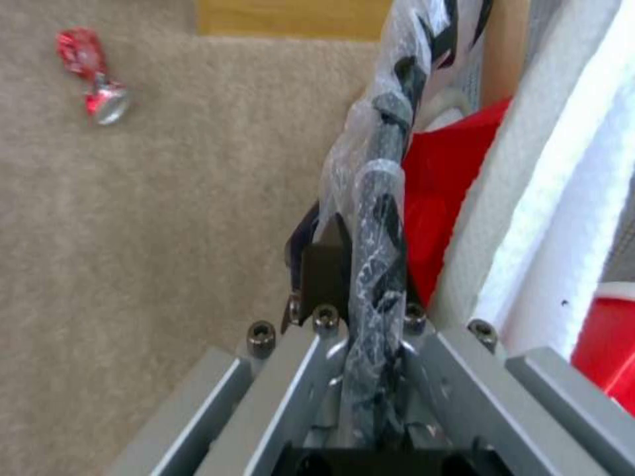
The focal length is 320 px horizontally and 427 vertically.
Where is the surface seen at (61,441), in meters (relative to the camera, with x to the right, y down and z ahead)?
(-0.275, 0.164, 0.344)

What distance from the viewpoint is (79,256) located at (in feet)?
1.30

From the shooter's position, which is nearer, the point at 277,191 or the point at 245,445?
the point at 245,445

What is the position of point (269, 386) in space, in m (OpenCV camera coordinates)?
(-0.011, 0.026, 0.076)

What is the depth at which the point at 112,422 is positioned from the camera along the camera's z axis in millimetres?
361

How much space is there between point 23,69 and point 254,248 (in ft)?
1.20

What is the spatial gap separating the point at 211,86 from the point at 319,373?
1.653 ft

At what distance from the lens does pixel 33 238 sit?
1.274 ft

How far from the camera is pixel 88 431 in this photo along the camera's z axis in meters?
0.35

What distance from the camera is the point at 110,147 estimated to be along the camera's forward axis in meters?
0.44

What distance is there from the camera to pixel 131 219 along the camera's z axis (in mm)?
426

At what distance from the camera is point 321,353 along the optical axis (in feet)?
0.30

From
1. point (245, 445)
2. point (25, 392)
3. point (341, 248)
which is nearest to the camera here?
point (245, 445)

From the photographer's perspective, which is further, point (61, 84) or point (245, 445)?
point (61, 84)

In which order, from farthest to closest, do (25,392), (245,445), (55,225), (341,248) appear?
1. (55,225)
2. (25,392)
3. (341,248)
4. (245,445)

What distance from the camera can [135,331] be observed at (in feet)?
1.29

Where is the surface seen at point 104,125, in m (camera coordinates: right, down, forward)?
(-0.298, -0.121, 0.450)

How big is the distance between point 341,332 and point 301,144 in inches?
17.92

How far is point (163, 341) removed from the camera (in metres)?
0.40

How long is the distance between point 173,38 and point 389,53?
1.644 feet

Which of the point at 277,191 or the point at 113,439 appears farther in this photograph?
the point at 277,191

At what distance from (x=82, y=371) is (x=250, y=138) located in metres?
0.32

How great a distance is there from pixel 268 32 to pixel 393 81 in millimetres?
498
